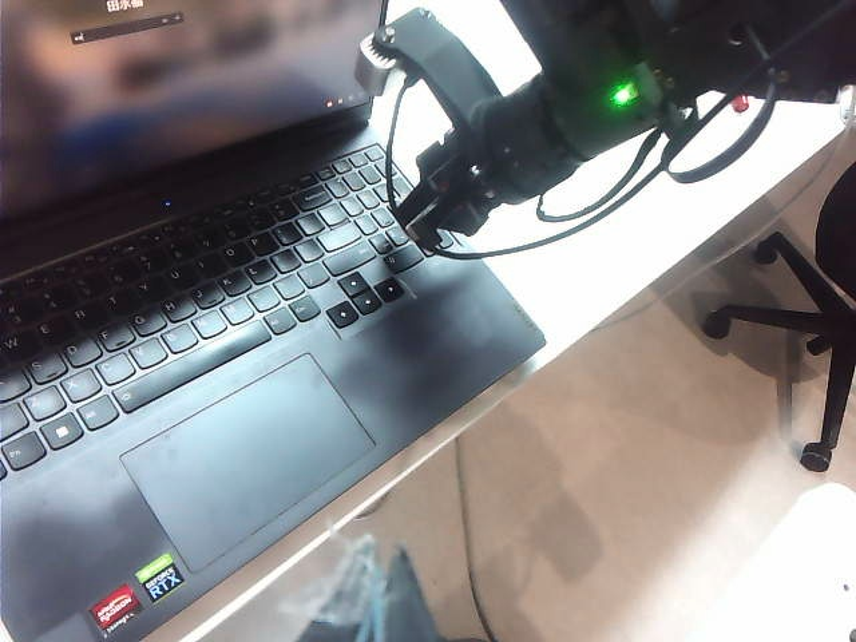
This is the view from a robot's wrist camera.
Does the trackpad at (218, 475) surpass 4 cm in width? Yep
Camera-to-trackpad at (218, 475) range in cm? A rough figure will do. Roughly 34 cm from the viewpoint.
